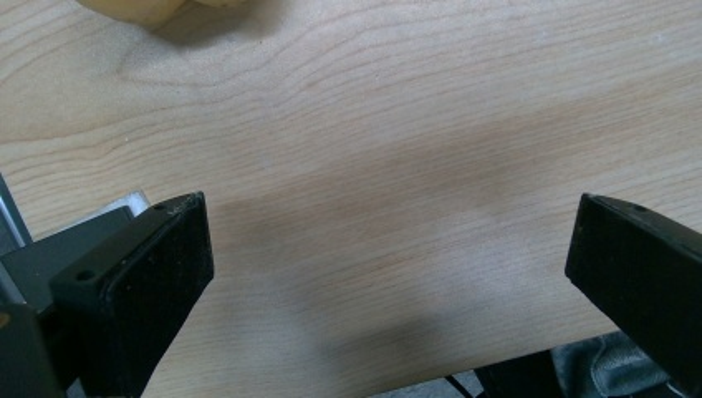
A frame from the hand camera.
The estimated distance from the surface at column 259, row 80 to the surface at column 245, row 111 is 1.0 cm.
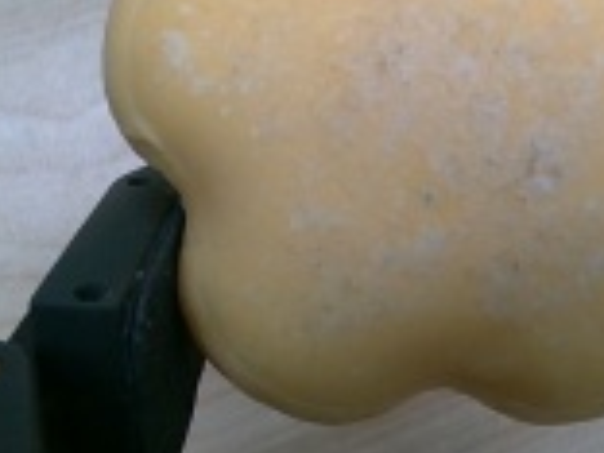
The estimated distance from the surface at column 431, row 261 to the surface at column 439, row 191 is 0.6 cm.
